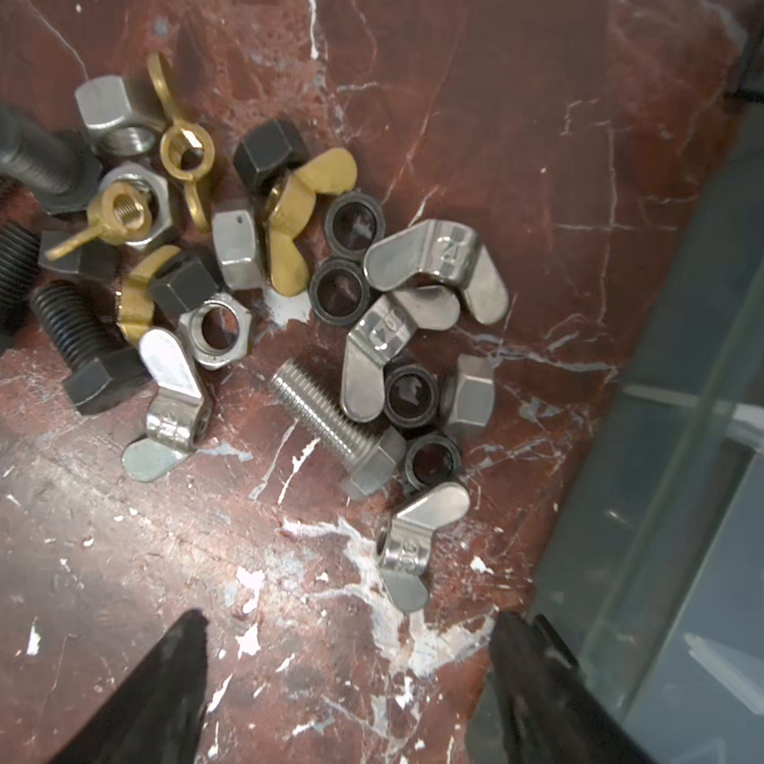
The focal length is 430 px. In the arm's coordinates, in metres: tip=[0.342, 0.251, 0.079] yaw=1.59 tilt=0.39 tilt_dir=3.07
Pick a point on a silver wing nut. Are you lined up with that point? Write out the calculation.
Silver wing nut: at (409, 543)
Where the gripper would land: (344, 510)
Error right in the picture ≈ 0.023 m
Error up in the picture ≈ -0.005 m
Picture right, in the arm's axes = (cos(yaw), sin(yaw)) = (cos(1.59), sin(1.59)) = (-0.019, 1.000)
Picture up, in the arm's axes = (-sin(yaw), cos(yaw)) = (-1.000, -0.019)
Move = error right × picture right + error up × picture up = 0.023 × (-0.019, 1.000) + (-0.005) × (-1.000, -0.019) = (0.005, 0.023) m
New position = tip + move = (0.342, 0.251) + (0.005, 0.023) = (0.347, 0.274) m
Distance to move = √(0.005² + 0.023²) = 0.024 m
Lined up (within 0.02 m)? 0.024 ≥ 0.02, so no
